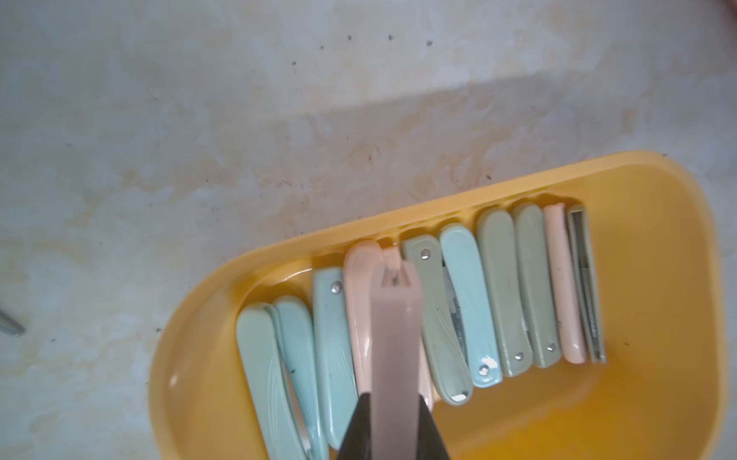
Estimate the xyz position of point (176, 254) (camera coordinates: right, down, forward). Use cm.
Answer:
(-9.7, 1.2, 14.6)

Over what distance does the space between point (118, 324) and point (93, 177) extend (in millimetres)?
68

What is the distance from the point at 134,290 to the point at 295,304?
3.15 inches

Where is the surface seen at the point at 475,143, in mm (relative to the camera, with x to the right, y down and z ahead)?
(63, -47, 165)

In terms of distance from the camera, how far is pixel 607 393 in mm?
168

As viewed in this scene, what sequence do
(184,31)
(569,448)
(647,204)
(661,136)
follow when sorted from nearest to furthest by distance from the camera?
(647,204) → (184,31) → (569,448) → (661,136)

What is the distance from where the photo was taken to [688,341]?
0.426 ft

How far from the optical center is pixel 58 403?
0.471 ft

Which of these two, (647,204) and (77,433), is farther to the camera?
(77,433)

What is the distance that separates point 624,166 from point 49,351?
0.265 metres

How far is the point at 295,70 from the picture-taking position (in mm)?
148

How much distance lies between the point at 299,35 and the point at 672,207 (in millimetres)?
184

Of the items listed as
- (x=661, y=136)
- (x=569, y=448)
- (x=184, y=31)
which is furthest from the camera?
(x=661, y=136)

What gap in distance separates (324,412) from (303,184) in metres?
0.113

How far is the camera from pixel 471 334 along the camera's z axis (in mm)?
158

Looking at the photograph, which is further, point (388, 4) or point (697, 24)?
point (697, 24)

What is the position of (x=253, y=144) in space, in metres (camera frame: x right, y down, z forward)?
(-0.058, -0.041, 0.147)

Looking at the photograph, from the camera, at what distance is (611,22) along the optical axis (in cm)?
17.3

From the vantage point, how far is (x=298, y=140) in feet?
0.493

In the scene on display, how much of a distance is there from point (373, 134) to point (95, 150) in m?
0.133

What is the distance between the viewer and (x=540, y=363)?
6.53 inches

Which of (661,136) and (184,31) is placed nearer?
(184,31)

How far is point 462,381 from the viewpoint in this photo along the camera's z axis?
15.9cm
